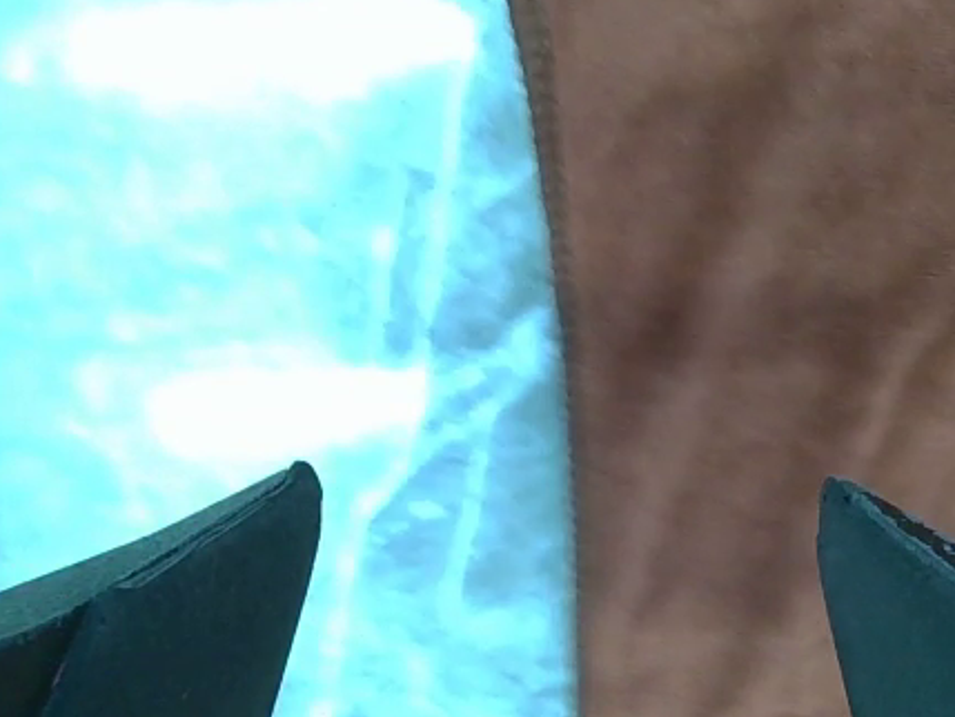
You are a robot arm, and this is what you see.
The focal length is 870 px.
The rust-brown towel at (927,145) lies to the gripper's right.
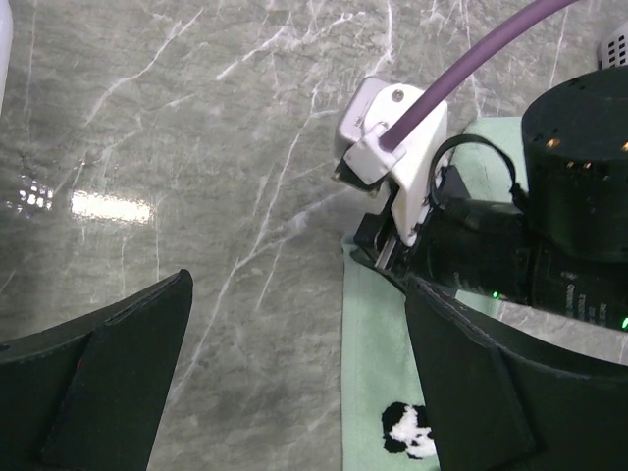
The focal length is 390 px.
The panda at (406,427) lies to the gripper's right.
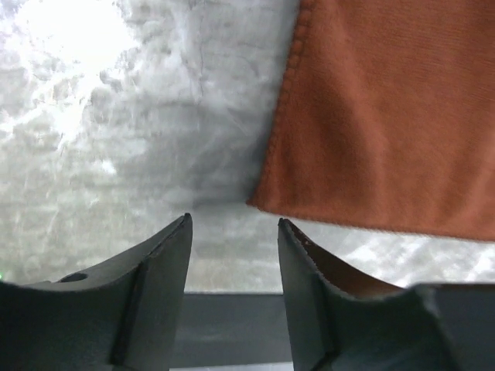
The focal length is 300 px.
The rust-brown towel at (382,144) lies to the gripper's right.
